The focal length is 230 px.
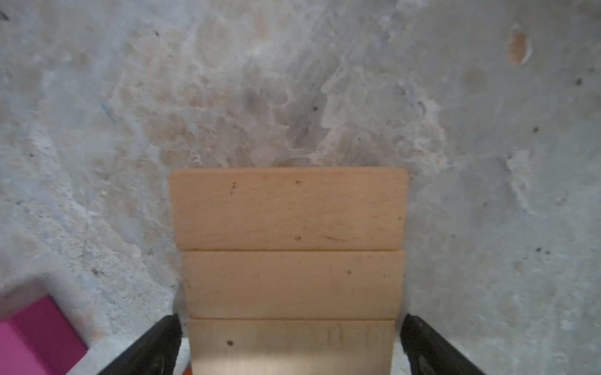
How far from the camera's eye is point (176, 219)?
0.237 ft

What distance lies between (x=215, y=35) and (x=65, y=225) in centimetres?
9.0

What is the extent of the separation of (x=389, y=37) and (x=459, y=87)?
0.095ft

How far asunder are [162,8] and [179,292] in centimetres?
9.8

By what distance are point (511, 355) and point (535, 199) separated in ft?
0.215

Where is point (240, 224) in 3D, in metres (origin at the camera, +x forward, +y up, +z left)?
(0.073, -0.012, 0.020)

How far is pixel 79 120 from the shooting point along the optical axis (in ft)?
0.262

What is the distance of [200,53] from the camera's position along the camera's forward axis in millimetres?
78

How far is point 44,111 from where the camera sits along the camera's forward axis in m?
0.079

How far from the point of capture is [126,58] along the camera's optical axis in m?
0.077

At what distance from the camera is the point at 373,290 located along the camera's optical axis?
0.258ft

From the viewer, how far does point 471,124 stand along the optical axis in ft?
0.278

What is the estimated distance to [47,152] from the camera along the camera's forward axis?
8.1 cm

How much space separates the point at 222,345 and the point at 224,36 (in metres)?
0.102

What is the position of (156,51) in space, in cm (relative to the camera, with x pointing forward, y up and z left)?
(7.7, 4.3, 4.9)

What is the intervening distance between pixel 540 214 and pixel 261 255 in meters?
0.106

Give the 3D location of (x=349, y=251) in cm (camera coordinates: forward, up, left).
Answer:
(7.6, -2.0, -1.6)

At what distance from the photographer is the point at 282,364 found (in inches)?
3.26
